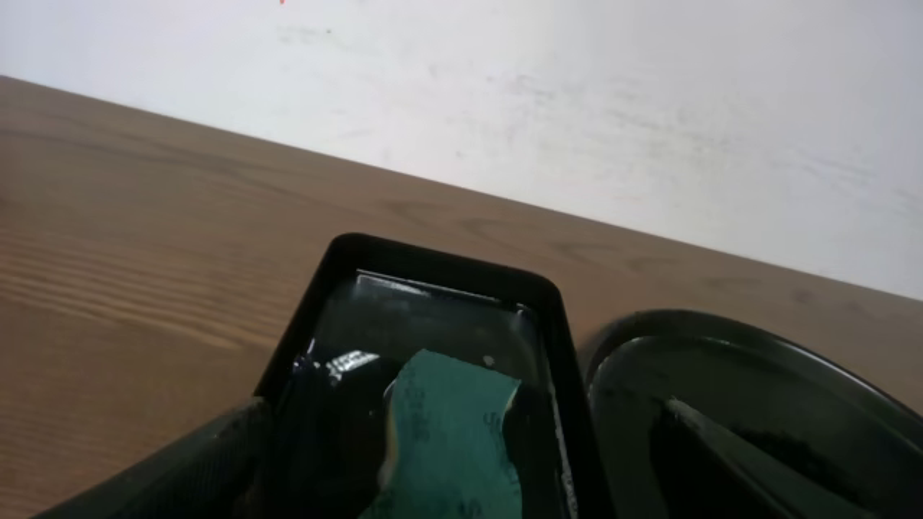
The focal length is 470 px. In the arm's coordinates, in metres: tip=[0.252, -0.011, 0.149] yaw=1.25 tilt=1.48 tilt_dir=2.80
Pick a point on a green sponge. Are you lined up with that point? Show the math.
Green sponge: pixel (450, 477)
Where the gripper would land if lowered vertically: below the picture
Error right in the picture ≈ 0.029 m
Error up in the picture ≈ 0.075 m
Picture right, in the arm's axes = (cos(yaw), sin(yaw)) = (cos(1.25), sin(1.25)) = (0.315, 0.949)
Picture up, in the arm's axes = (-sin(yaw), cos(yaw)) = (-0.949, 0.315)
Move = error right × picture right + error up × picture up = 0.029 × (0.315, 0.949) + 0.075 × (-0.949, 0.315) = (-0.062, 0.051) m
New position = tip + move = (0.252, -0.011) + (-0.062, 0.051) = (0.190, 0.040) m
Distance to move = √((-0.062)² + 0.051²) = 0.080 m
Lined up (within 0.02 m)? 0.080 ≥ 0.02, so no
